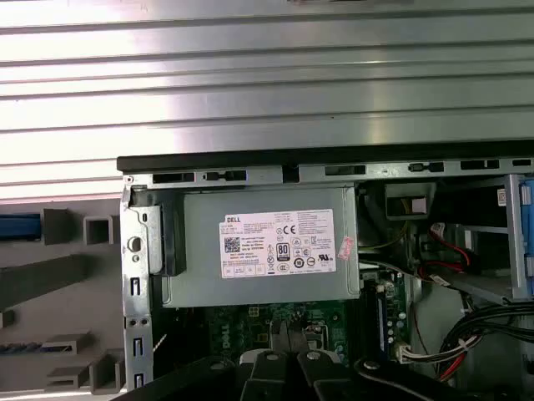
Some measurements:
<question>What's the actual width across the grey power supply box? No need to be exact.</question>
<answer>Close to 76 millimetres.</answer>
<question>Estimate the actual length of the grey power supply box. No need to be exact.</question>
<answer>Roughly 115 millimetres.</answer>
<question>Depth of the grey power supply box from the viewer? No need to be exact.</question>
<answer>Approximately 222 millimetres.</answer>
